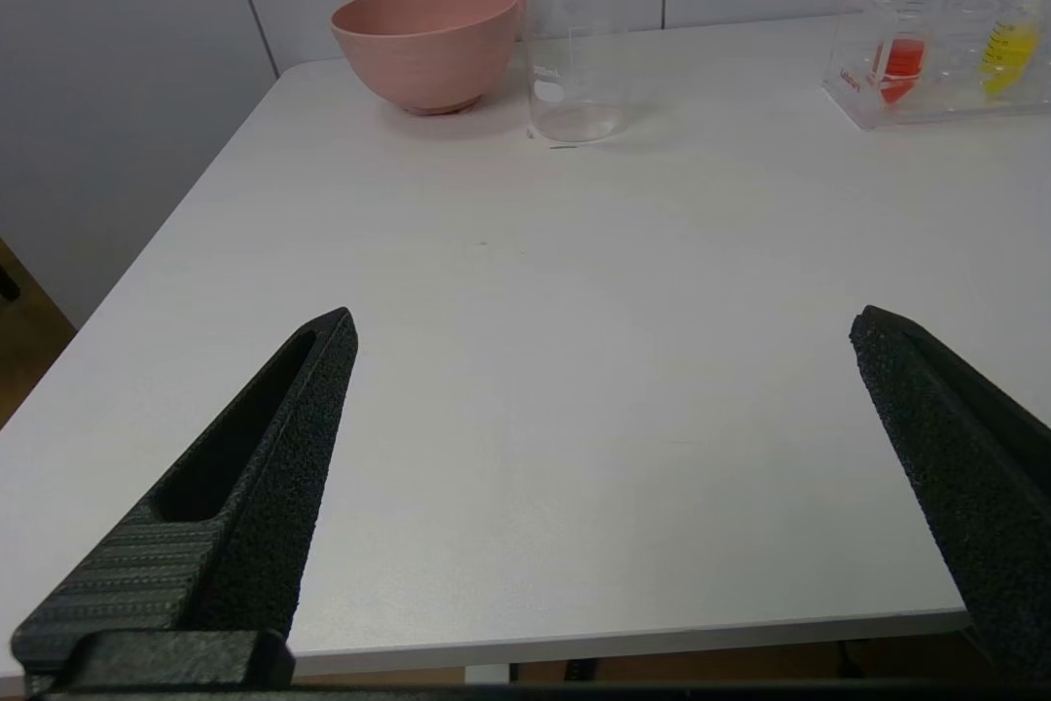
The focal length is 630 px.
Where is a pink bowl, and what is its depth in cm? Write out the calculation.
Position in the image: (429, 47)
Endpoints: (345, 57), (510, 57)
Size in the image = 510 - 345 = 165 px
Real size ≈ 12.5 cm
Depth = focal length × real size / size in the image = 630 × 12.5 / 165 = 47.7 cm
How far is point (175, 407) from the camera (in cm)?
30.0
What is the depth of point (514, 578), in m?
0.224
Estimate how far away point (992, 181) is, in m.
0.378
